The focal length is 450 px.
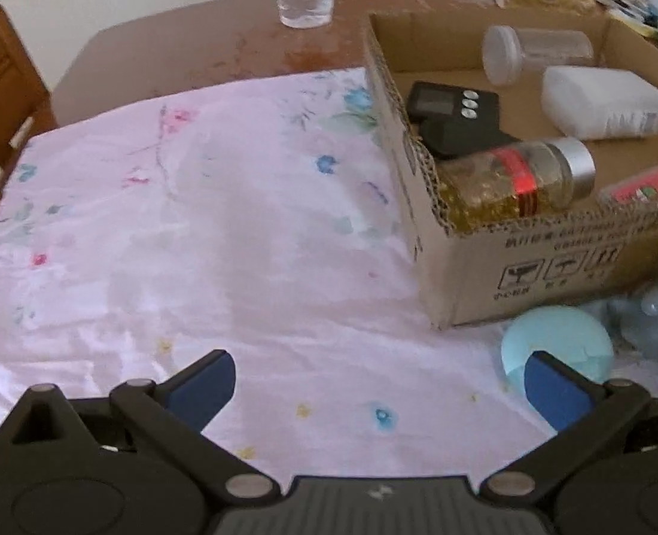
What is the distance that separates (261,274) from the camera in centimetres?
25.0

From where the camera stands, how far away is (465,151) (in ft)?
0.842

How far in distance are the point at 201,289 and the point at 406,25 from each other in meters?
0.257

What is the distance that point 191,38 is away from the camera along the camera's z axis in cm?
47.1

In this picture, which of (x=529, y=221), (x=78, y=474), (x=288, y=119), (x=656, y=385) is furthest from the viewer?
(x=288, y=119)

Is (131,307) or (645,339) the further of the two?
(131,307)

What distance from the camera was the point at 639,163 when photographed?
10.28 inches

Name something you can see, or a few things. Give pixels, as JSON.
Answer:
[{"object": "blue case", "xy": [559, 350]}]

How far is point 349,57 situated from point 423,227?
0.921 feet

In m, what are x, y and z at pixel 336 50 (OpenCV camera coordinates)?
(0.003, -0.220, 0.416)

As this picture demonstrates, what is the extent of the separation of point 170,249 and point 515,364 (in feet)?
0.675

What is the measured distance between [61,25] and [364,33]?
124.7 cm

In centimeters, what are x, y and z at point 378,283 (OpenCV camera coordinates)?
(2.7, 0.9, 24.2)

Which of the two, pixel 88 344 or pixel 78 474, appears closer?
pixel 78 474

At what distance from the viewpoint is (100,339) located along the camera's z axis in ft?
0.753

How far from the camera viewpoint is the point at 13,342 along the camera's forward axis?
0.230 m

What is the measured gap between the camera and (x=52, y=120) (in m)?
0.397

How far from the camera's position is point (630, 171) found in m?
0.258
